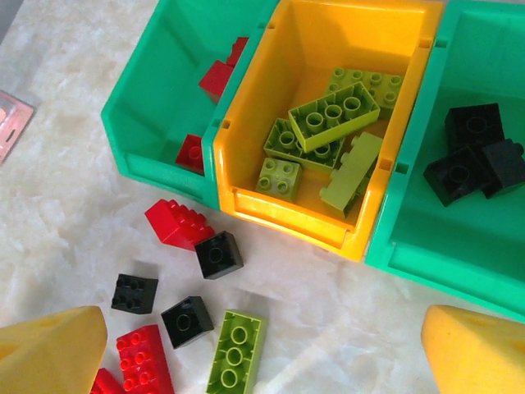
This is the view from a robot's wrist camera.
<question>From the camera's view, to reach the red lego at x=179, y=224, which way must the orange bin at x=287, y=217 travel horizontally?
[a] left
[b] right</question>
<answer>a</answer>
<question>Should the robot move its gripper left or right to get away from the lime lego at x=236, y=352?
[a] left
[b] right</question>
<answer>b</answer>
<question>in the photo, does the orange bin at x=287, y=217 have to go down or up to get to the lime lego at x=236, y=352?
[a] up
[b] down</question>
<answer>b</answer>
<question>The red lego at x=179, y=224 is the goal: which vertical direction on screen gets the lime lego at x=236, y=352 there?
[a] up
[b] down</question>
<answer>a</answer>
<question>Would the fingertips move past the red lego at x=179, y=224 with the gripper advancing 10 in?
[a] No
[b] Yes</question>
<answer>b</answer>
